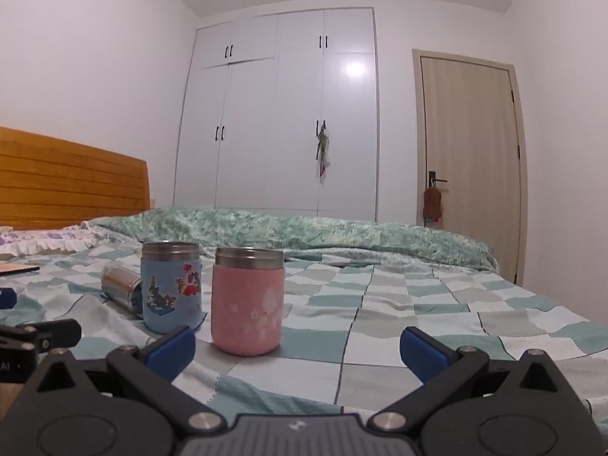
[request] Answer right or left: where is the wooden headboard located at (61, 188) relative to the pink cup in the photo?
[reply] Left.
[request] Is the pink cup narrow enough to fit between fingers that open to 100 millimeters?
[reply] Yes.
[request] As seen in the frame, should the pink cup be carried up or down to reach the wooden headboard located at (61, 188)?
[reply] Up.
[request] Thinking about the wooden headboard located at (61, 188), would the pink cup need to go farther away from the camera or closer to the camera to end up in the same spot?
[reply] Farther.
